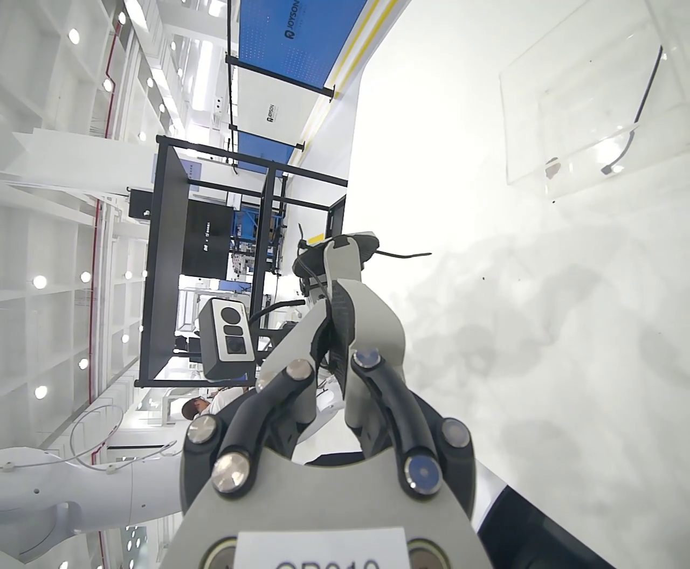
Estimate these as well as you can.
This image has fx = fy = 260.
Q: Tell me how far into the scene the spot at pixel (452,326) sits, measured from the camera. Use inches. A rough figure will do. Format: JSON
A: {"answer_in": 10}
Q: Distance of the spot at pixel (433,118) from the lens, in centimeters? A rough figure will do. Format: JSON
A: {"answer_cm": 32}
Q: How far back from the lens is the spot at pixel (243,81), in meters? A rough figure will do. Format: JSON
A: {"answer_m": 2.61}
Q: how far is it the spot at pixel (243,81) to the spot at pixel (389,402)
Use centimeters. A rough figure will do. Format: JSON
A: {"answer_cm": 352}
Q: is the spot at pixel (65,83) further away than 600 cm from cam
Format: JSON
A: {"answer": false}
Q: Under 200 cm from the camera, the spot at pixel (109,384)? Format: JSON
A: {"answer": false}
